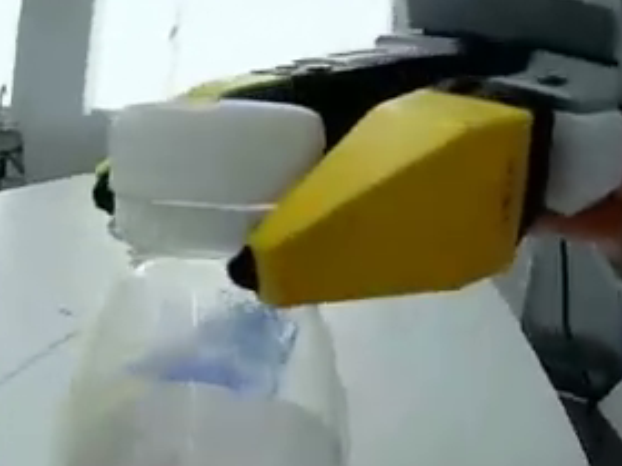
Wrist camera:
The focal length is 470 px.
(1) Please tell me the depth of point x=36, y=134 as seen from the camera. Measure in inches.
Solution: 106.1 in.
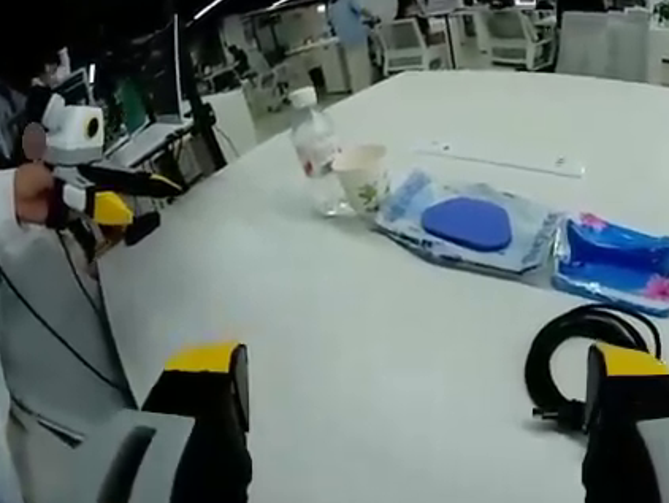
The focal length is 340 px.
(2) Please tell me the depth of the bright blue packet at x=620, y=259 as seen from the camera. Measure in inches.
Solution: 9.0 in.
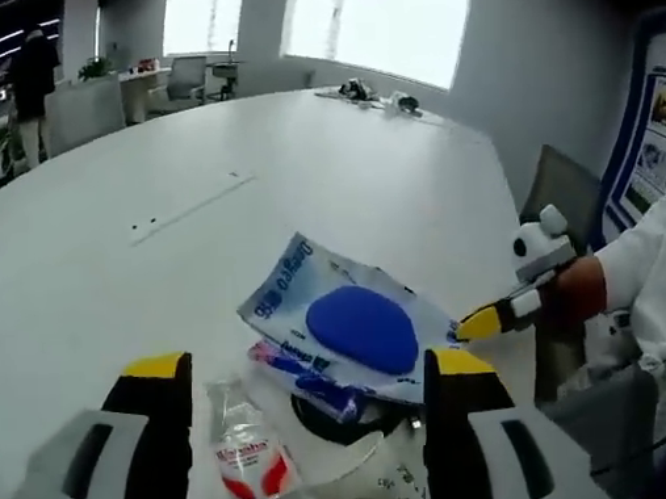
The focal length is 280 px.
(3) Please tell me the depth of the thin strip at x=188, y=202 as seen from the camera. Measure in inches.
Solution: 16.5 in.
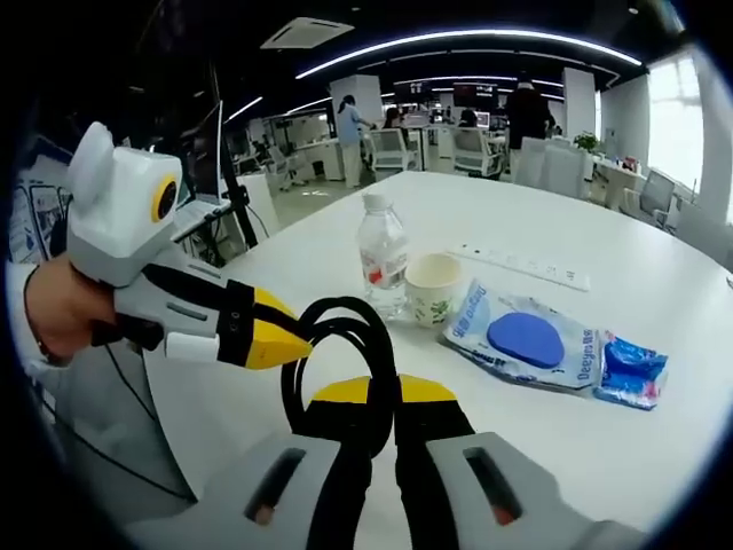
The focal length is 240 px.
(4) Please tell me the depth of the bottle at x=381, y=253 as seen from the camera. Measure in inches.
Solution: 10.7 in.
